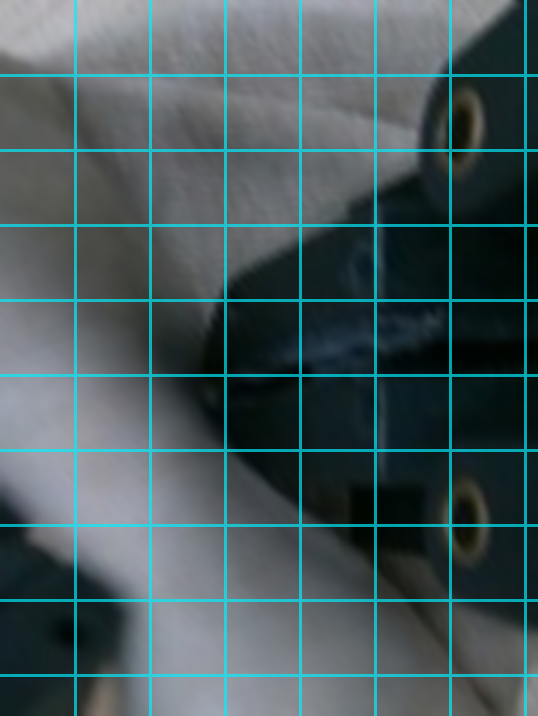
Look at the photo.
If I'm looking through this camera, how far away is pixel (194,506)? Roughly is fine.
It's 8 cm away.
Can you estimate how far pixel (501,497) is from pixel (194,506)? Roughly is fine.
I'd say 3 cm.
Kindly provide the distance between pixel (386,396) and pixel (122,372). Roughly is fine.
I get 2 cm.
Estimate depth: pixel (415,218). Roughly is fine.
It's roughly 7 cm from the lens.
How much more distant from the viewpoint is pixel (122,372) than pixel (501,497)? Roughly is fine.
2 cm farther.
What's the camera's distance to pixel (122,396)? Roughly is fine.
I'd say 8 cm.
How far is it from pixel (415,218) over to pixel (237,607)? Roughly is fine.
Somewhere around 3 cm.
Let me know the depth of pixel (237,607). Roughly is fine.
Close to 7 cm.
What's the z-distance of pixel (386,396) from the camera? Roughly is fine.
7 cm from the camera.
